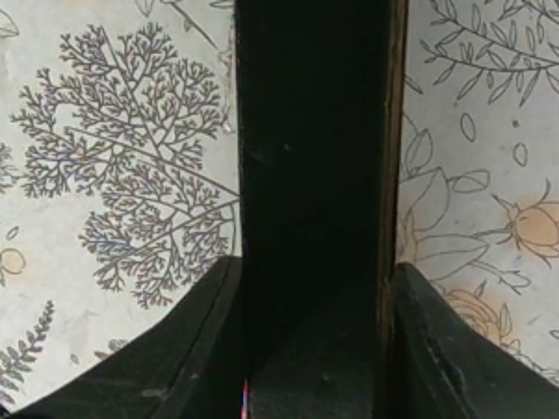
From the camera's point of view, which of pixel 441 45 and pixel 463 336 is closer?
pixel 463 336

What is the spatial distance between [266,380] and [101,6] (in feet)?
0.363

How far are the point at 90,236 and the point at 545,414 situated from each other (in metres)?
0.166

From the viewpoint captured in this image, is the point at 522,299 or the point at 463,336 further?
the point at 522,299

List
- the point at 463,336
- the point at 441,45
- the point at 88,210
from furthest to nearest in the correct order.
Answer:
the point at 88,210
the point at 441,45
the point at 463,336

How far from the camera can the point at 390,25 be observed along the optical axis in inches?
4.54

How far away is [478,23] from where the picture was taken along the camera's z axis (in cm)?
19.5

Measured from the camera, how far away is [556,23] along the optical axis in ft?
0.633

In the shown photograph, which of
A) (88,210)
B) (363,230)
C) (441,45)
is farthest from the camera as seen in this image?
(88,210)

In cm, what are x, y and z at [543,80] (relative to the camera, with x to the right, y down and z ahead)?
(6.6, -3.2, 19.8)

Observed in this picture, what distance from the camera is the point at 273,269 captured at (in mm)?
133

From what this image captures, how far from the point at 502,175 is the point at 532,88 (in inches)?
0.94

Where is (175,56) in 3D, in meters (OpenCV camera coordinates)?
(-0.026, -0.039, 0.205)

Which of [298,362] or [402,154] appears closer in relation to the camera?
[298,362]

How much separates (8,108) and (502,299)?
0.465 ft

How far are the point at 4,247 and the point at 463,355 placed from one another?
6.45 inches

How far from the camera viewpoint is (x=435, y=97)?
0.202 metres

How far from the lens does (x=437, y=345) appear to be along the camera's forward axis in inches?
3.92

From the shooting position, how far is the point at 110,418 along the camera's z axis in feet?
0.256

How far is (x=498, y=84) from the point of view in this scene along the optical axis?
0.199 m

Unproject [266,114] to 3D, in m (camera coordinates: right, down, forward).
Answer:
(-0.002, -0.015, 0.124)

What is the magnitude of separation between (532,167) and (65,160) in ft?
0.403

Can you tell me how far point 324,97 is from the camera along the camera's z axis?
12.1cm
